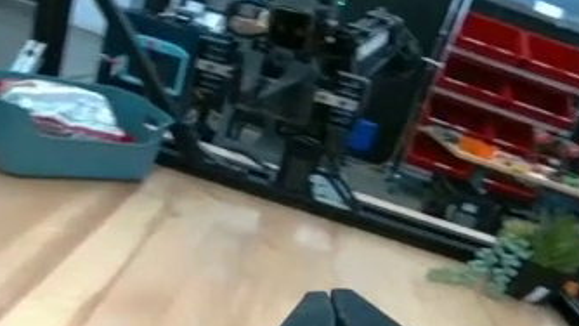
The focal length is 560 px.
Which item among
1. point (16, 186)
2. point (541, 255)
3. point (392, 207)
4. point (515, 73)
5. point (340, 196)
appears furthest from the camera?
point (515, 73)

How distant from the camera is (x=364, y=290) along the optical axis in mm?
571

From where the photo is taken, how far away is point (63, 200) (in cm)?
54.8

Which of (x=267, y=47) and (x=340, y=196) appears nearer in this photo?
(x=267, y=47)

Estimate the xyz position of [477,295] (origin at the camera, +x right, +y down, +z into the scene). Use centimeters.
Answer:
(22.4, 15.9, 66.2)

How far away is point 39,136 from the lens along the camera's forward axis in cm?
55.6

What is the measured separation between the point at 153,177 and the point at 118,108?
99 millimetres

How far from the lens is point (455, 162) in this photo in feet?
11.22

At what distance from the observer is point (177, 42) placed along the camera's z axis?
105.01 inches

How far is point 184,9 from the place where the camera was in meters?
2.84

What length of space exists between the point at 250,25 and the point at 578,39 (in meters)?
4.03

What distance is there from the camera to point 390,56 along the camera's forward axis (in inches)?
33.80

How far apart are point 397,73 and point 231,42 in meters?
0.39

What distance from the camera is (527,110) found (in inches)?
151.19

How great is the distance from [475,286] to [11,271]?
0.52m

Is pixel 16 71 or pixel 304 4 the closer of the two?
pixel 304 4

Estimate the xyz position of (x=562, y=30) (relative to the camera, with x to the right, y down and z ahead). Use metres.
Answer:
(1.888, -0.908, 4.036)

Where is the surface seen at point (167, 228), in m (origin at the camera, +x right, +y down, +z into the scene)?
(-0.124, 0.067, 0.563)

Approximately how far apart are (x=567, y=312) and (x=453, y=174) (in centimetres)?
277.4

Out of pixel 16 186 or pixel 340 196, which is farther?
pixel 340 196

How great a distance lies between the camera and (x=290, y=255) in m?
0.60

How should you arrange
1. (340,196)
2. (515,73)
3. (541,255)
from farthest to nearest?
(515,73)
(340,196)
(541,255)

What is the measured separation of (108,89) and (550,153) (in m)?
3.22
